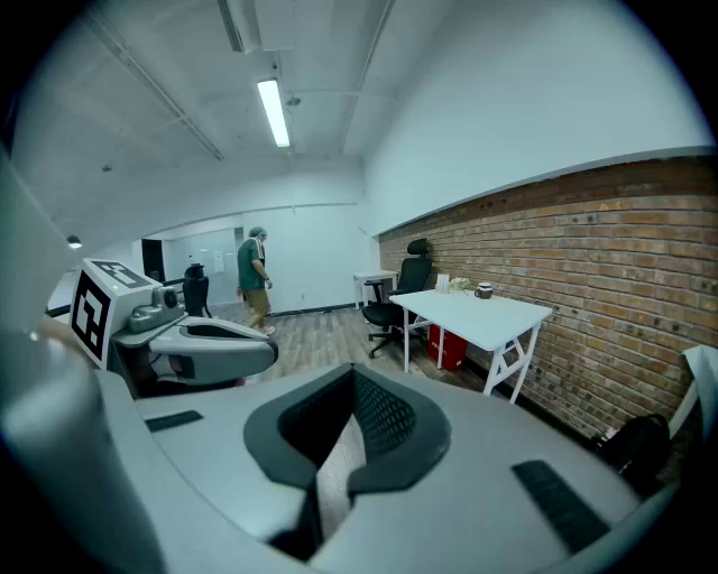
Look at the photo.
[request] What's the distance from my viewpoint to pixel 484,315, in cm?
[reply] 67.5 centimetres
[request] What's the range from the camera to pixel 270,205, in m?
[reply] 2.841 metres
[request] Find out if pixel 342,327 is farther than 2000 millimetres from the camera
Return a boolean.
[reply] true
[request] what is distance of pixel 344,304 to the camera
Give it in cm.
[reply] 341.7 centimetres
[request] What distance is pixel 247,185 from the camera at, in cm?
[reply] 267.1 centimetres
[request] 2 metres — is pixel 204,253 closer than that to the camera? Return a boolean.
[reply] false
